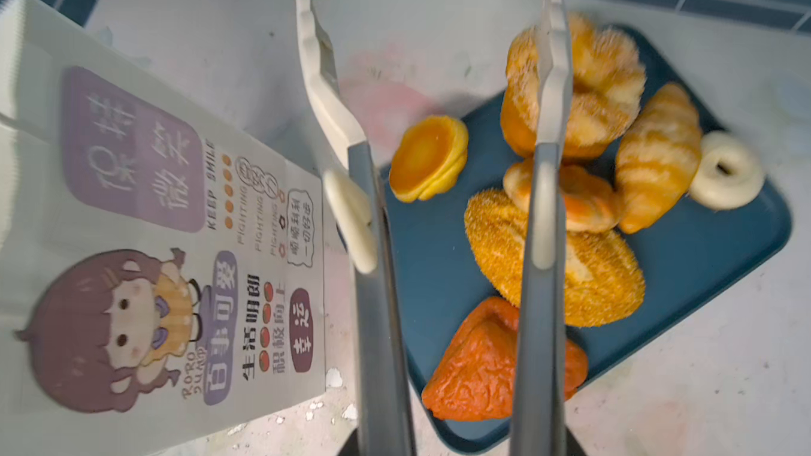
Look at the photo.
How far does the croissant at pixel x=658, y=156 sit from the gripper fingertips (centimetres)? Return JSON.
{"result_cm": 33.0}
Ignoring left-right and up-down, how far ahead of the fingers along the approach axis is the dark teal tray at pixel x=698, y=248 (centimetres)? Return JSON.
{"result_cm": 26.9}
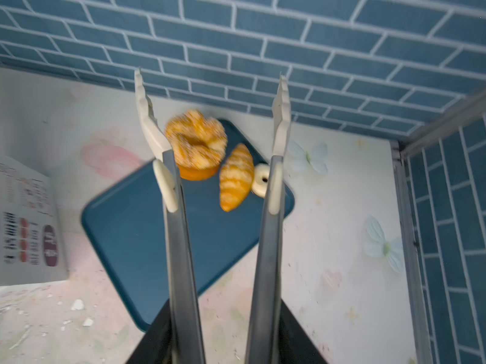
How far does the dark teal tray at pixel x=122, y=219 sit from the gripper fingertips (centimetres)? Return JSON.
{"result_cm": 38.1}
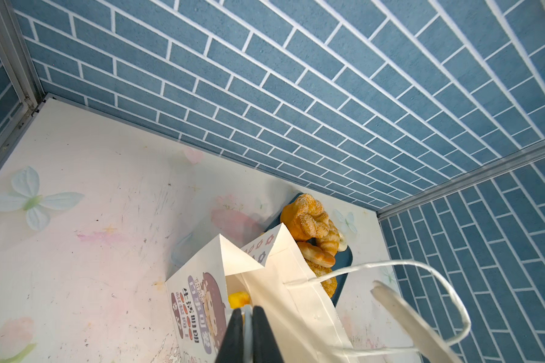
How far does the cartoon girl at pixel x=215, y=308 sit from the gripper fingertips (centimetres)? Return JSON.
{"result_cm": 12.4}
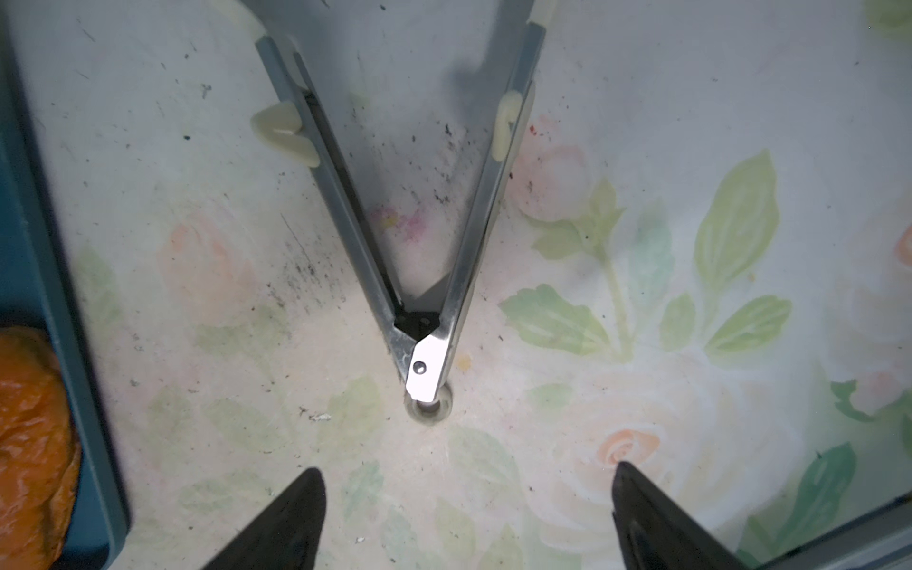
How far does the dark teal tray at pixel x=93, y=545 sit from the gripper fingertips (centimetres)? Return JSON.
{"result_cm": 26.4}
